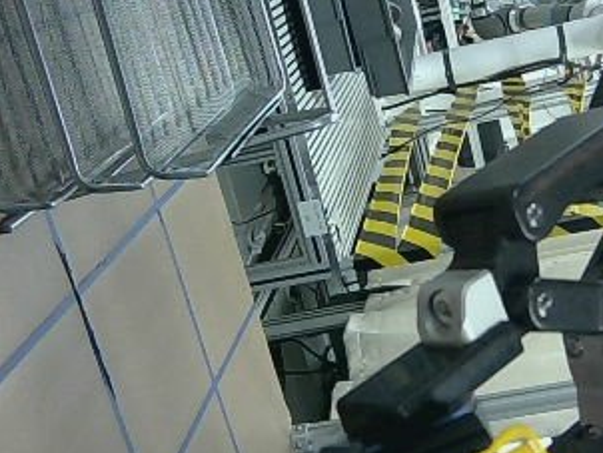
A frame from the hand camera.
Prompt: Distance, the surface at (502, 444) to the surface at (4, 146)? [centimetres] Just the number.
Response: 63.2

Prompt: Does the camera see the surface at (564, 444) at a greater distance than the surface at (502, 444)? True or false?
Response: True.

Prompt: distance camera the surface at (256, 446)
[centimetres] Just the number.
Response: 127.7

